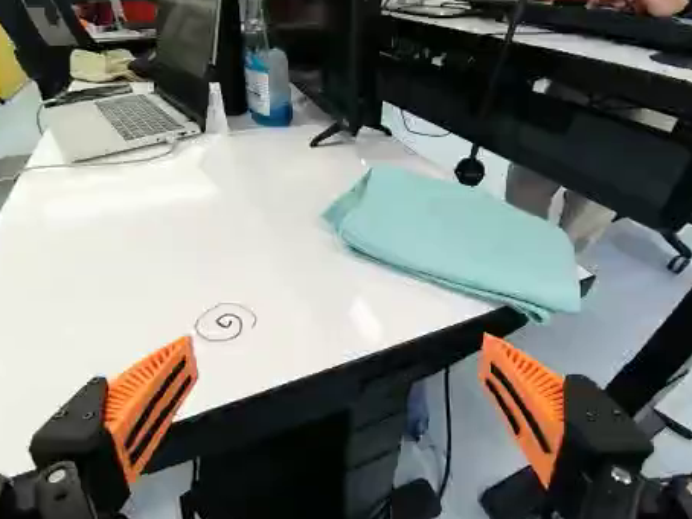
The estimated depth of the monitor stand located at (351, 127) from the camera is 56.0cm.
Measured point to point, the point at (197, 404) and the spray bottle located at (267, 78) are 58.2cm apart.
Given the green towel located at (458, 239) and the spray bottle located at (267, 78), the farther one from the lens is the spray bottle.
With the white table located at (136, 253) set to zero depth, the laptop located at (142, 102) sits at 37.1cm.
